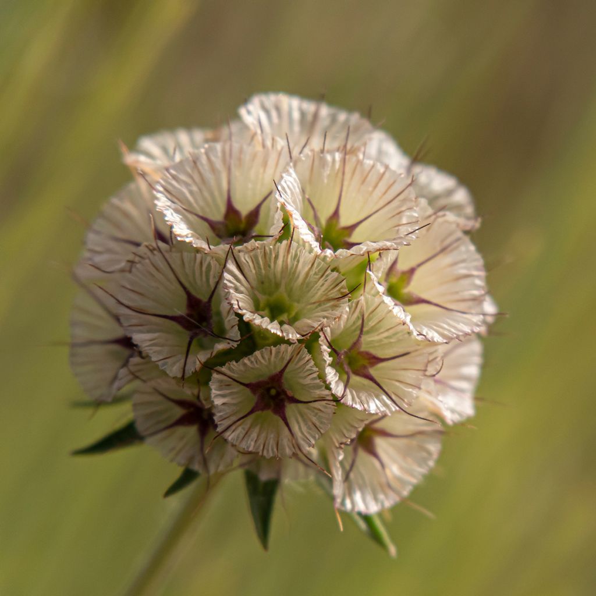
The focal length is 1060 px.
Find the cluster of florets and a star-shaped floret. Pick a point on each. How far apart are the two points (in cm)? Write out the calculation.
Cluster of florets: pixel (286, 302), depth ≈ 6.3 cm
Star-shaped floret: pixel (348, 204), depth ≈ 6.6 cm
Gap in the image plane ≈ 0.7 cm
Depth gap = 6.6 - 6.3 = 0.3 cm
Straight-line distance = sqrt(gap in the image plane^2 + depth gap^2) = sqrt(0.7^2 + 0.3^2) = 0.8 cm
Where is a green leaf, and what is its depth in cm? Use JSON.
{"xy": [368, 525], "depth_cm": 6.9}
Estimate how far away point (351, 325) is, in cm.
6.3
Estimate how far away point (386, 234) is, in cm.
6.5
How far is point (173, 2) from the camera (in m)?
0.073
